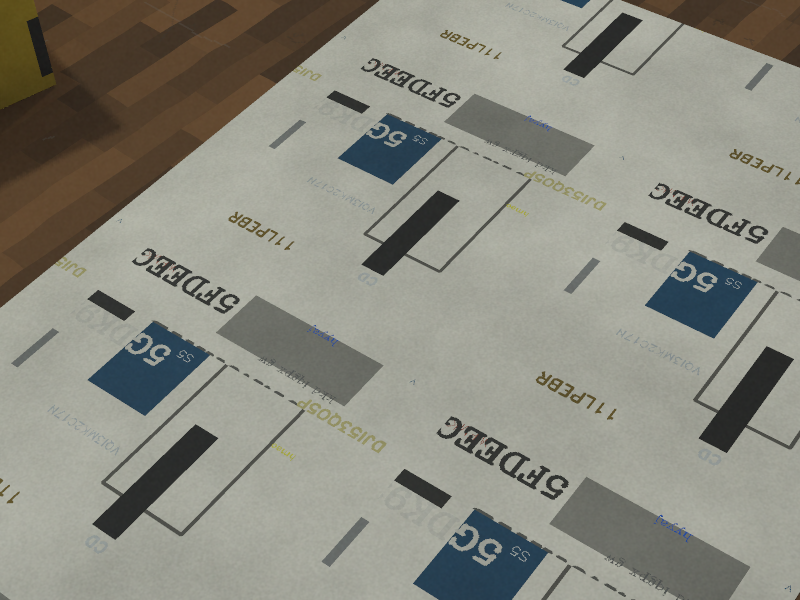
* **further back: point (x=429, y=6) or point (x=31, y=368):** point (x=429, y=6)
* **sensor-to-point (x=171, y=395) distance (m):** 0.353
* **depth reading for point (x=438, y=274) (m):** 0.379
